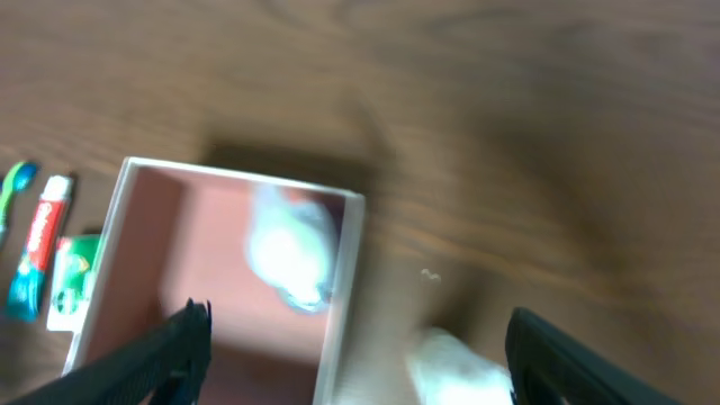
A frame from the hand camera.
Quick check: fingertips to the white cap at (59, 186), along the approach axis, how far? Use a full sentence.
For the fingertips to be even with the white cap at (59, 186), the arm must advance 0.273 m.
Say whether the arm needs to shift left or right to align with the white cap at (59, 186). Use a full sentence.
The side of the gripper that the white cap at (59, 186) is on is the left.
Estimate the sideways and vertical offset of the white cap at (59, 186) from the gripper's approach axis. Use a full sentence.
Aligning the claw with the white cap at (59, 186) in the end effector's frame takes 0.311 m to the left and 0.070 m down.
